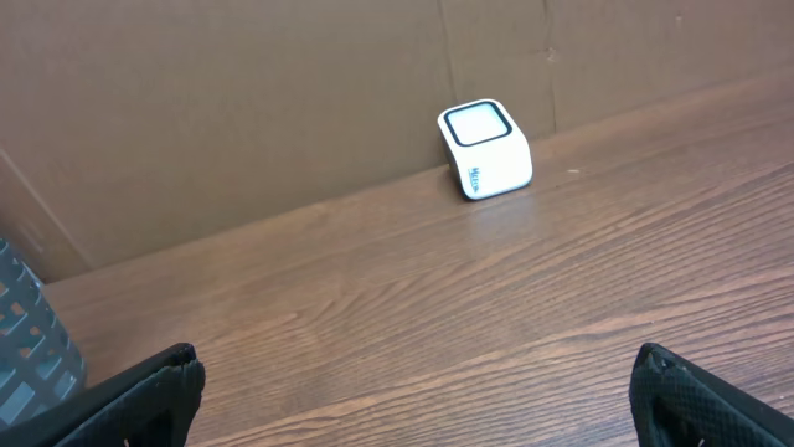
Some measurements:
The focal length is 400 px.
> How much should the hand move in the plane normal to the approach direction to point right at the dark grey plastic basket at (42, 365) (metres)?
Left by 0.268 metres, then down by 0.155 metres
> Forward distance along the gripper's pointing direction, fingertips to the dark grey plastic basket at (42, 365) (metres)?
0.151 metres
